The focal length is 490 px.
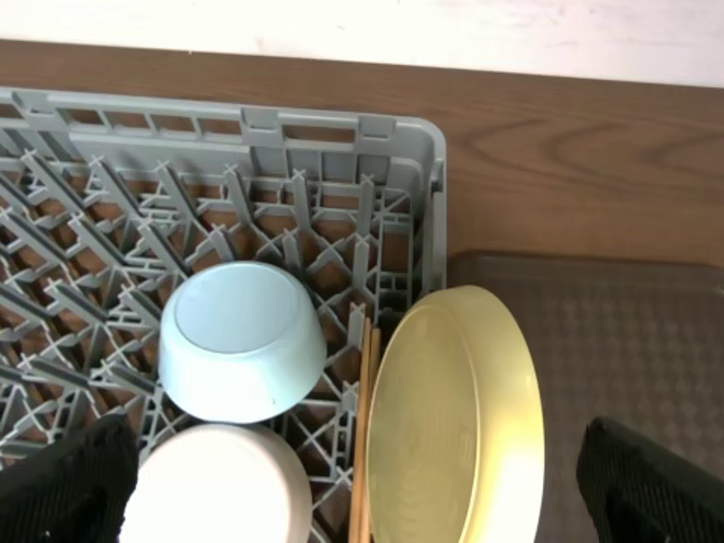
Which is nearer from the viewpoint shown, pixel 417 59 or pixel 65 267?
pixel 65 267

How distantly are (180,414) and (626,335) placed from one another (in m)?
0.379

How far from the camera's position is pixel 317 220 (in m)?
0.455

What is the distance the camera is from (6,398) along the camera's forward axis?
37.0 cm

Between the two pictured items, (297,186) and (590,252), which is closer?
(297,186)

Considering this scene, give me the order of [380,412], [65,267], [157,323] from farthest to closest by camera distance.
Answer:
[65,267], [157,323], [380,412]

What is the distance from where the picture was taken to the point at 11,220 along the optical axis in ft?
1.186

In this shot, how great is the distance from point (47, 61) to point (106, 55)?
0.065 metres

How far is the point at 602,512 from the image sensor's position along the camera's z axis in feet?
0.288

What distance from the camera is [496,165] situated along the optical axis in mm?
503

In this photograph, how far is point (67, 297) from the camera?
34.0 centimetres

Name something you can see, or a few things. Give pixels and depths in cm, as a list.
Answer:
- white bowl [223,483]: 28.4 cm
- yellow-green plate [453,415]: 24.3 cm
- chopsticks [361,423]: 36.9 cm
- upturned light blue bowl [240,340]: 30.1 cm

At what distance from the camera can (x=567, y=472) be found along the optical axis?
0.380 m

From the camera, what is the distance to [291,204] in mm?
458

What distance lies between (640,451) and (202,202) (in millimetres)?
430

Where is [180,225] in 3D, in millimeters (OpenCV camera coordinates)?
(-166, -42, 442)

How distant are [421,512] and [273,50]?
0.489 meters

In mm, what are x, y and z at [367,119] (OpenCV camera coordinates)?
(4, -122, 394)
